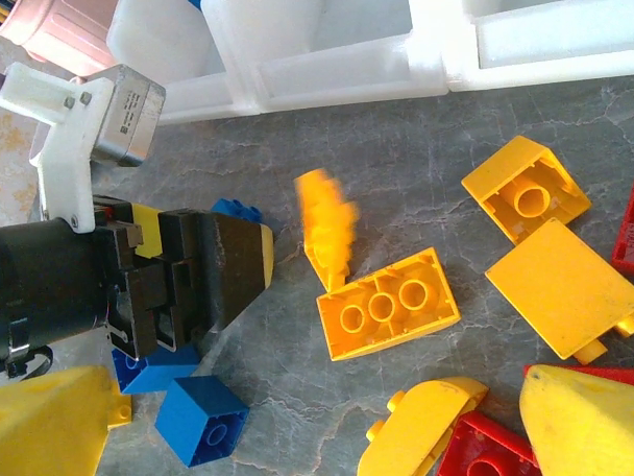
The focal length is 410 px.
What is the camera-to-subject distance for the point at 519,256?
148 millimetres

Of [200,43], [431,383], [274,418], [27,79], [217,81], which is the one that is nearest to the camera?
[431,383]

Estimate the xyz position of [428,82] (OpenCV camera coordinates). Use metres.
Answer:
(0.050, -0.070, 0.183)

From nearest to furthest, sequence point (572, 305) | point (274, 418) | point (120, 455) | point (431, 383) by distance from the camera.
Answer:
point (572, 305)
point (431, 383)
point (274, 418)
point (120, 455)

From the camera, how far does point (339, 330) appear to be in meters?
0.196

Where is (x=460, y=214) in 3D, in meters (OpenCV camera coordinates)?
(0.069, -0.011, 0.196)

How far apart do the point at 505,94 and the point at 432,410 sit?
149 mm

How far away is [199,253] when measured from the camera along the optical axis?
0.192m

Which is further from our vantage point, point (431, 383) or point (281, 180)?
point (281, 180)

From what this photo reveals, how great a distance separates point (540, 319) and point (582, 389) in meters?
0.068

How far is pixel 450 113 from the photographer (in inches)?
8.26

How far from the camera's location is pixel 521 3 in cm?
19.6

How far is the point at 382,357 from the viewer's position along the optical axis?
7.99 inches

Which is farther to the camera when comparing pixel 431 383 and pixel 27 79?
pixel 27 79

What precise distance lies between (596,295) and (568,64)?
0.086m

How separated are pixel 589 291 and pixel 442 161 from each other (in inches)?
3.78

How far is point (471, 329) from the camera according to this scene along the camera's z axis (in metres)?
0.182

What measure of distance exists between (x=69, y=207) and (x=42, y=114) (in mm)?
47

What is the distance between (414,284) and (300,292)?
0.081 metres

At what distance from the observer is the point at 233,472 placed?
24.0 cm

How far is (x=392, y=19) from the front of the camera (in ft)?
0.791

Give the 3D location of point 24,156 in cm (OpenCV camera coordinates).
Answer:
(-40.8, -11.4, 56.0)

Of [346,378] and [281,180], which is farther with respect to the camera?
[281,180]
